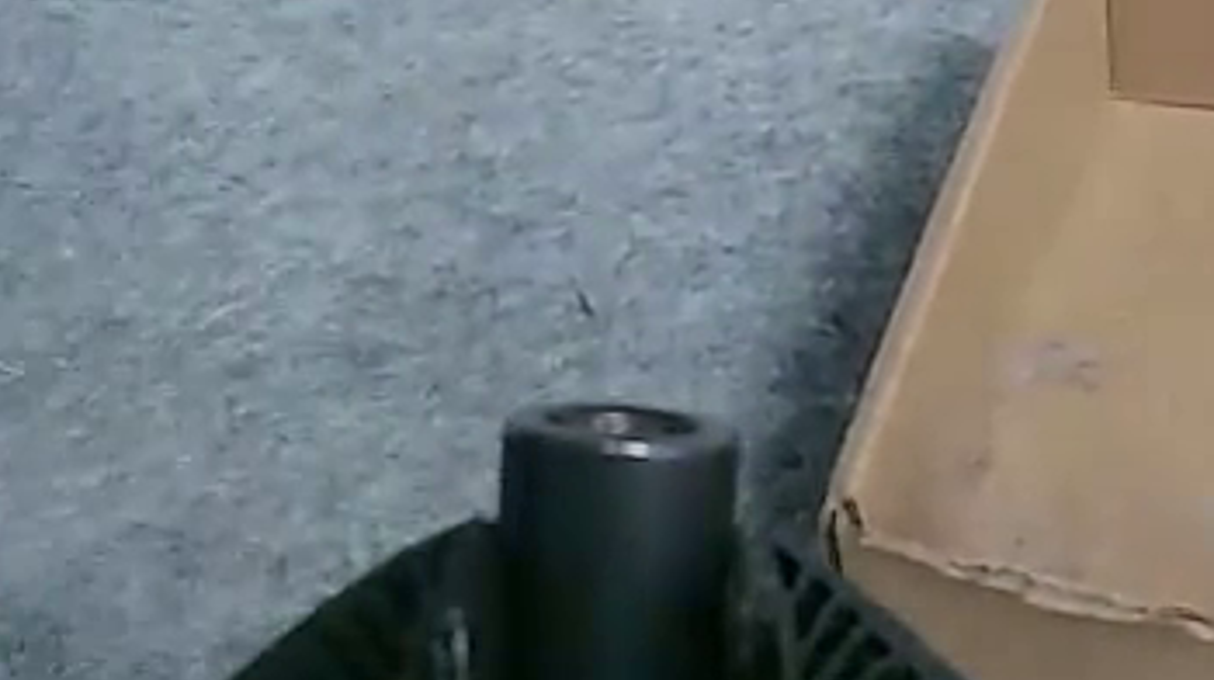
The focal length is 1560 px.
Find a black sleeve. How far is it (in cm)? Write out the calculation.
Location: (608, 657)
Endpoints: (480, 644), (735, 672)
Span in the image = √((735 - 480)² + (672 - 644)²) = 257 px
Actual span ≈ 2.0 cm
Distance from the camera = focal length · actual span / span in the image = 1560 · 2.0 / 257 = 12.1 cm
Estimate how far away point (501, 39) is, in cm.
37.4
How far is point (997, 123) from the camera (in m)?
0.243
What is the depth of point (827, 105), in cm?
33.4
